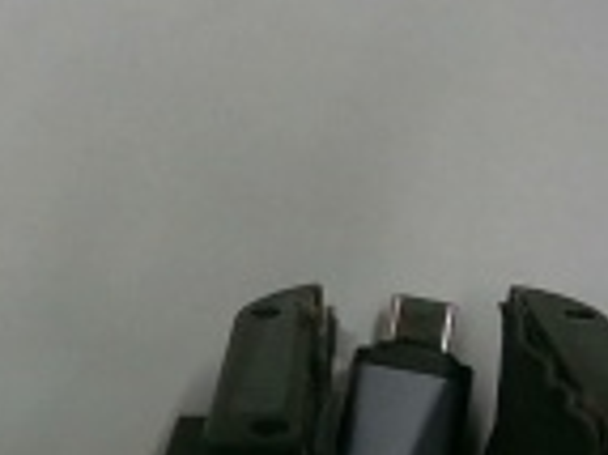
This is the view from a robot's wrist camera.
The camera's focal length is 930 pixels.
* **small grey USB adapter (x, y):** (410, 427)
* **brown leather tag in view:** NO
